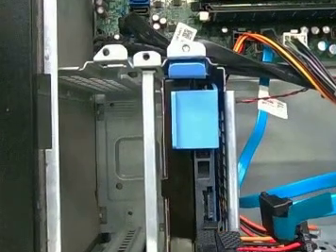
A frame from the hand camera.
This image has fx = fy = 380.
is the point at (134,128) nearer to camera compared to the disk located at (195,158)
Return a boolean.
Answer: false
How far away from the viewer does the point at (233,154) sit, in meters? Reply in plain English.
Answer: The point at (233,154) appears at a camera distance of 0.177 meters.
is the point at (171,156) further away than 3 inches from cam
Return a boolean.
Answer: true
